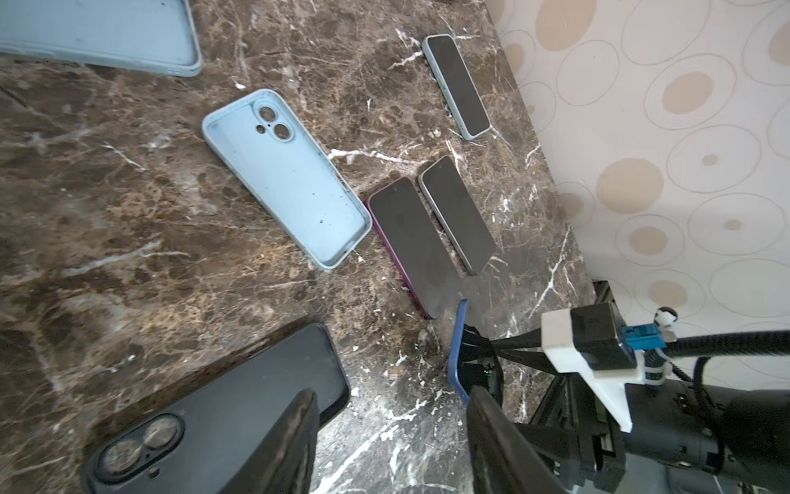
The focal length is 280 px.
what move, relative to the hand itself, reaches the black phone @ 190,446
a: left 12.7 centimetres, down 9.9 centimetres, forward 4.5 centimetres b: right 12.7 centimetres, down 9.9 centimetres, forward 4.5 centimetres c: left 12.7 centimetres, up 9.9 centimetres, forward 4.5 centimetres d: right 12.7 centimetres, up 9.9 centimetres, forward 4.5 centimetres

a

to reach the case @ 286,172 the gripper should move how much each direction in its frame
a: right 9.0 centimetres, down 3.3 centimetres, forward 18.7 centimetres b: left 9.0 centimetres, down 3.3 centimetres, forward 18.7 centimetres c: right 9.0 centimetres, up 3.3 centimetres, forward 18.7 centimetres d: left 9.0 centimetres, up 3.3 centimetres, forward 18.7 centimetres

d

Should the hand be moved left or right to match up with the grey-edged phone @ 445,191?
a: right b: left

a

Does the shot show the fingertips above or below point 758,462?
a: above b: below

a

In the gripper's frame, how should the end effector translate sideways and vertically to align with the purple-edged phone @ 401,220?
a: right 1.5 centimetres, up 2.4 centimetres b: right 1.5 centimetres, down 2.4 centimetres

b

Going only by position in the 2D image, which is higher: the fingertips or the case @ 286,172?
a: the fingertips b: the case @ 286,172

b

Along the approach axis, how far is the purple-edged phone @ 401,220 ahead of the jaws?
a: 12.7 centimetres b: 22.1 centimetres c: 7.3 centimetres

b

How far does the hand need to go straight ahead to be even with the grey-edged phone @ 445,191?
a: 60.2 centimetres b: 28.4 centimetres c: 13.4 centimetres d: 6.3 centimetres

b

